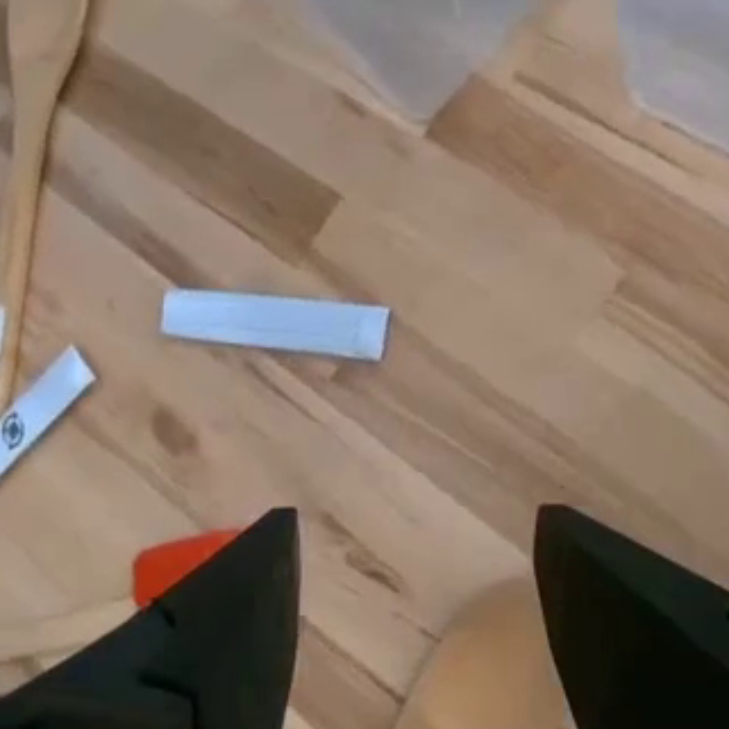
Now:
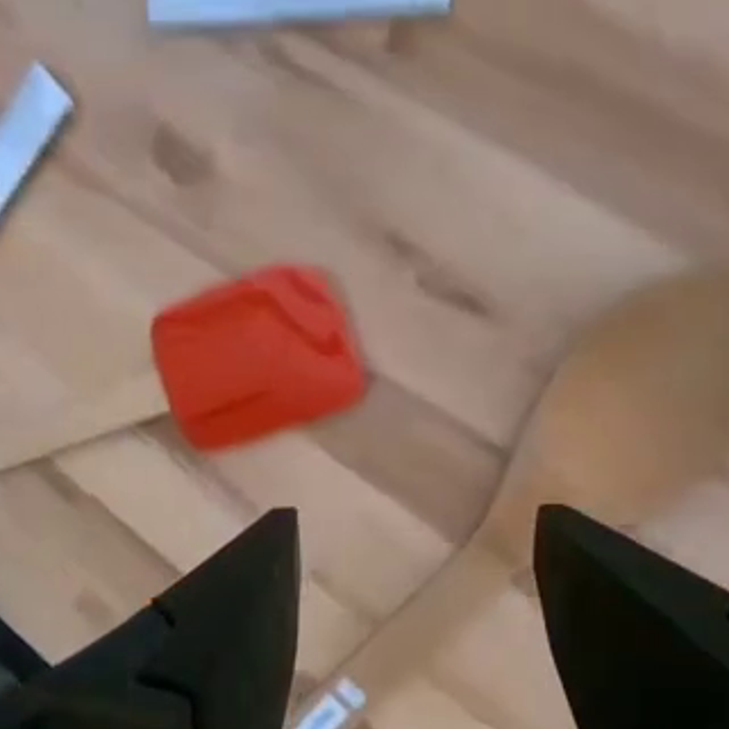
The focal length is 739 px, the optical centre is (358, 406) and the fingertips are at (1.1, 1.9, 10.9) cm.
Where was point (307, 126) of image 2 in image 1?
[270, 425]
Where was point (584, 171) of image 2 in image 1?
[470, 493]
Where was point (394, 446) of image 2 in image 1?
[318, 684]
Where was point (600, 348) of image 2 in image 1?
[474, 626]
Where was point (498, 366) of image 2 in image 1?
[400, 630]
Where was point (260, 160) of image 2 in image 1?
[233, 446]
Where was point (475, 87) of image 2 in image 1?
[394, 419]
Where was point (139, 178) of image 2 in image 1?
[140, 443]
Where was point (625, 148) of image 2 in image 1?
[499, 481]
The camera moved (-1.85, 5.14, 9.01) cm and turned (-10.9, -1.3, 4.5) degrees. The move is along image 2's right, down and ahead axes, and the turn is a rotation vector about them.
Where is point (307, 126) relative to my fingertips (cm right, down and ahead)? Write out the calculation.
In image 1: (270, 425)
Lens distortion: small
Without the rotation = (270, 425) rotated by (10.9, 1.3, -4.5) degrees = (282, 290)
Shift in y = 290 - 126 = 164 px
Pixels from centre = 290 - 406 = -116 px
Depth = (focal length * move down - pixels from centre * move ahead) / shift = (739 * 5.14 - (-116) * 9.01) / 164 = (3798.46 - (-1045.16)) / 164 = 4843.62 / 164 = 29.5 cm
Right of the camera = (x - centre x) * depth / focal length = (307 - 358) * 29.5 / 739 = -2.0 cm
Down from the camera = (y - centre y) * depth / focal length = (126 - 406) * 29.5 / 739 = -11.2 cm
From the fingertips = (right, down, depth) - fingertips = (-2.0, -11.2, 29.5) - (1.1, 1.9, 10.9) = (-3.1, -13.1, 18.6) cm
Would closing now pinch that exact spot? no
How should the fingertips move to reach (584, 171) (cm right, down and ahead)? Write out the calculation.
In image 1: (470, 493)
Lens distortion: small
Without the rotation = (470, 493) rotated by (10.9, 1.3, -4.5) degrees = (488, 342)
Shift in y = 342 - 171 = 171 px
Pixels from centre = 342 - 406 = -64 px
Depth = (focal length * move down - pixels from centre * move ahead) / shift = (739 * 5.14 - (-64) * 9.01) / 171 = (3798.46 - (-576.64)) / 171 = 4375.1 / 171 = 25.6 cm
Right of the camera = (x - centre x) * depth / focal length = (584 - 358) * 25.6 / 739 = 7.8 cm
Down from the camera = (y - centre y) * depth / focal length = (171 - 406) * 25.6 / 739 = -8.1 cm
From the fingertips = (right, down, depth) - fingertips = (7.8, -8.1, 25.6) - (1.1, 1.9, 10.9) = (6.7, -10.0, 14.7) cm
Would closing now pinch that exact spot? no
